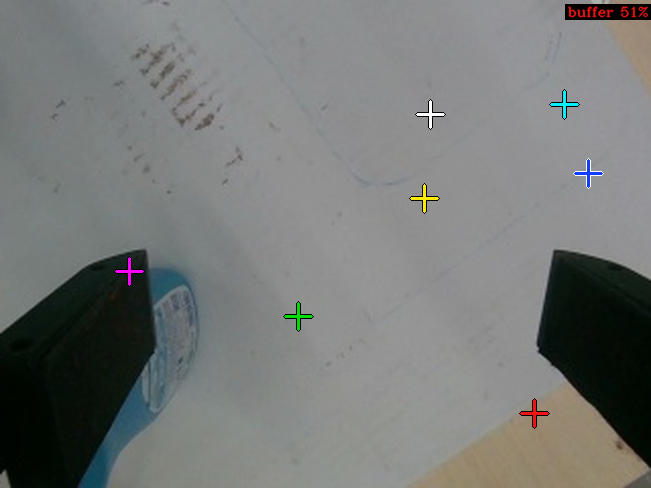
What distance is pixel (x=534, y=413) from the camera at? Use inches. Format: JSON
{"result_in": 13.8}
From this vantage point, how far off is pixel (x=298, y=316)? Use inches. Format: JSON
{"result_in": 13.0}
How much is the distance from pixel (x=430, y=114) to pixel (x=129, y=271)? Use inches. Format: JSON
{"result_in": 11.0}
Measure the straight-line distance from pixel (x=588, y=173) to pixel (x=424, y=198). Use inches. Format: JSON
{"result_in": 4.7}
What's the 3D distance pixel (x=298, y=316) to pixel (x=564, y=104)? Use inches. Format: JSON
{"result_in": 9.7}
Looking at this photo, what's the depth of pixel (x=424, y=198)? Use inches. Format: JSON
{"result_in": 12.8}
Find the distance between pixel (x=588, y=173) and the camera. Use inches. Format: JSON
{"result_in": 12.9}
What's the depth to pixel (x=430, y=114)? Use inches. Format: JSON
{"result_in": 12.6}
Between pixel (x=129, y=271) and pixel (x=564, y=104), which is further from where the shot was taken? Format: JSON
{"result": "pixel (x=564, y=104)"}
